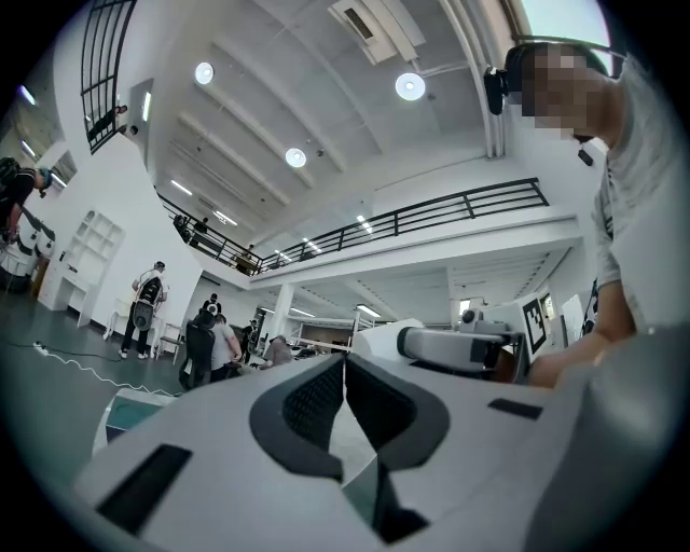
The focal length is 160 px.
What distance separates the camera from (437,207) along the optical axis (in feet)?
8.438

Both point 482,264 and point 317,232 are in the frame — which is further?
point 317,232

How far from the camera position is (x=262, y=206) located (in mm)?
6352

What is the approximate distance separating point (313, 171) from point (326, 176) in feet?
1.534

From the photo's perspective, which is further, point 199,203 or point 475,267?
point 199,203

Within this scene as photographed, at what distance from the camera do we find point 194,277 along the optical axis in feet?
9.170

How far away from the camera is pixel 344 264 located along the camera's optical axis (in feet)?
9.578

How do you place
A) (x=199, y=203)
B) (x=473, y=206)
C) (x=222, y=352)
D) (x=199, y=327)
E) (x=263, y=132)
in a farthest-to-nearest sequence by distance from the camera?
(x=199, y=203), (x=263, y=132), (x=473, y=206), (x=222, y=352), (x=199, y=327)

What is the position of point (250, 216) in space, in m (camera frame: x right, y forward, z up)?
(-4.450, 6.922, 2.745)

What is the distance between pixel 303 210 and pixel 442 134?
15.729ft

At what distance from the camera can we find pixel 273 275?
13.814ft

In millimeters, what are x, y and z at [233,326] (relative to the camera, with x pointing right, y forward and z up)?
(-4014, 5104, -1920)

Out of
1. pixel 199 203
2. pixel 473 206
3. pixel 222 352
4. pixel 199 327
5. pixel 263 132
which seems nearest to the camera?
pixel 199 327

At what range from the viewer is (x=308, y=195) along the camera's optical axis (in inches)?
216.43

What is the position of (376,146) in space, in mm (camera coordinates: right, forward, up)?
(936, 3884, 3631)

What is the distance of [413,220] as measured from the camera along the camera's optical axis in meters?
2.752

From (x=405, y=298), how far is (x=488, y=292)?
2.000 meters

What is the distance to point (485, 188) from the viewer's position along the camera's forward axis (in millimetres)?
2014

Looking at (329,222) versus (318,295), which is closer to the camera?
(318,295)

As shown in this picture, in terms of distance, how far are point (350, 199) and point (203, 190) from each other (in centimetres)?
678.1

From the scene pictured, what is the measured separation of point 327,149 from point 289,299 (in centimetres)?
424.6

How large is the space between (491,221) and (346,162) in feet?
14.358

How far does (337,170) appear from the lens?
4794mm
